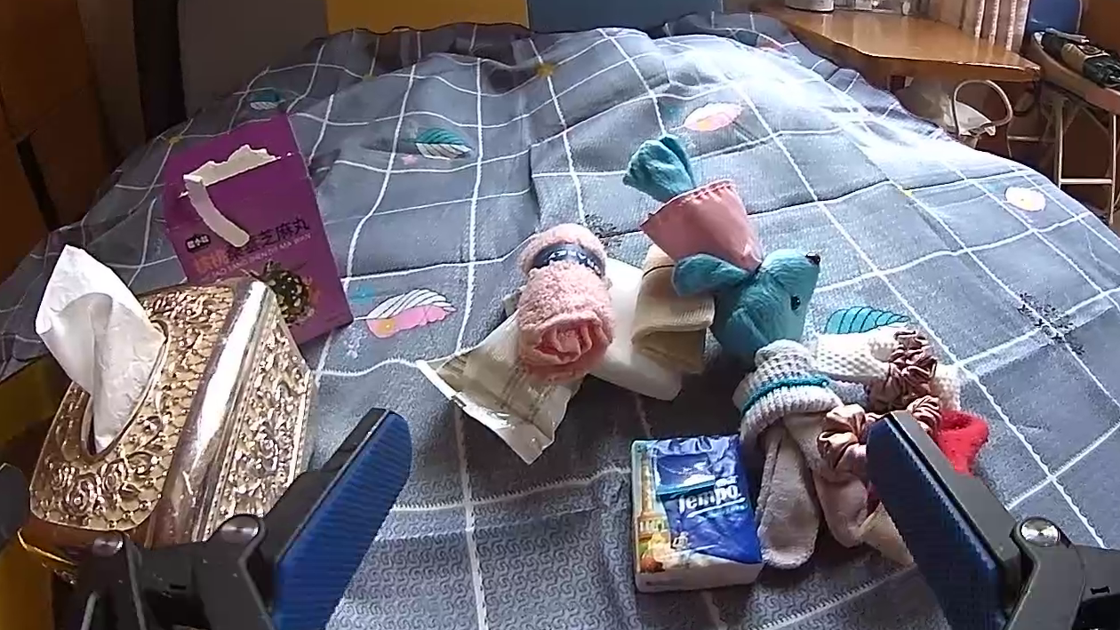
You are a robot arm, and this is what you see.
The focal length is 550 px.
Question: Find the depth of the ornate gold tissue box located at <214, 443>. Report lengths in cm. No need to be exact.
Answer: The camera is 15cm from the ornate gold tissue box located at <214, 443>.

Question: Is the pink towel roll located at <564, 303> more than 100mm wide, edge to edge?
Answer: No.

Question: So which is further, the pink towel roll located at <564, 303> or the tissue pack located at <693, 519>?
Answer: It would be the pink towel roll.

